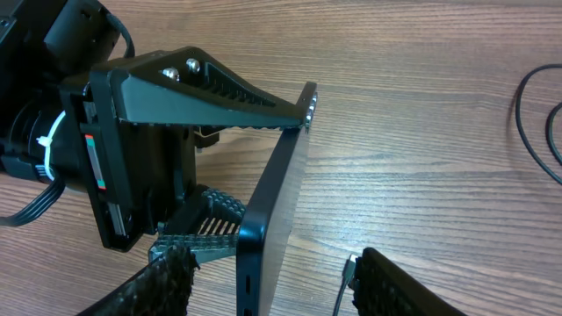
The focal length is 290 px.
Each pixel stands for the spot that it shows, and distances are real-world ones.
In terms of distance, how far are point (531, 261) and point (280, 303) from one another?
28.2 centimetres

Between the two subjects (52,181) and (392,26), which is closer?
(52,181)

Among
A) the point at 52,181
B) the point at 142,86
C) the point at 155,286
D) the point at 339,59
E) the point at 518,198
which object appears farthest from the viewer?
the point at 339,59

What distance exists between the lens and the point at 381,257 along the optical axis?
0.272 ft

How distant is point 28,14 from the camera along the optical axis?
0.518 ft

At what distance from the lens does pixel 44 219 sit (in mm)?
396

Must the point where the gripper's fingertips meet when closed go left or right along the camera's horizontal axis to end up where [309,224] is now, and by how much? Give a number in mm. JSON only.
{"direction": "right", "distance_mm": 38}

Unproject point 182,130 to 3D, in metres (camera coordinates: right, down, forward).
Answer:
(-0.059, -0.016, 0.174)

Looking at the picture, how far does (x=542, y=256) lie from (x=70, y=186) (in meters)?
0.443

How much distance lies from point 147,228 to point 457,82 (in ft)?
1.351

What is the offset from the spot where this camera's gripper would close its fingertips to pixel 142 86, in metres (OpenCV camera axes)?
(-0.053, -0.063, 0.017)

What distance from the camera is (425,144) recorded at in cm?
36.4

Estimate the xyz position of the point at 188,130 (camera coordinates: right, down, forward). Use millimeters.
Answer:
(-57, -17, 181)

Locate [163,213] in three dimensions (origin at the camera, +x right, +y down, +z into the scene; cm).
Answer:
(-7.4, 3.7, 18.2)

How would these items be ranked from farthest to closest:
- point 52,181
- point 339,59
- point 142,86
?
point 339,59, point 52,181, point 142,86

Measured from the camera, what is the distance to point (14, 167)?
15.2 centimetres

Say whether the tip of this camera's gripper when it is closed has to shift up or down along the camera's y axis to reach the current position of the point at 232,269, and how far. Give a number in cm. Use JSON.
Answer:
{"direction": "down", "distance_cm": 10.2}

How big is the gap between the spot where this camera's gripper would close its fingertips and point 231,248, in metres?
0.076

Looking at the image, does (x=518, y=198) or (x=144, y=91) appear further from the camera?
(x=518, y=198)

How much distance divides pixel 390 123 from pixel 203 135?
0.856 feet

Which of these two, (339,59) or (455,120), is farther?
(339,59)

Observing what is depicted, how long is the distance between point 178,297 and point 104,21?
201 mm

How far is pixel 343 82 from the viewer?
406 mm

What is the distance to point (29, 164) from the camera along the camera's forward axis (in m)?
0.147

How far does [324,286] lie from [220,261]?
0.420 feet

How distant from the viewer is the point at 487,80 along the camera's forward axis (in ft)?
1.247

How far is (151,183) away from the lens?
156 millimetres
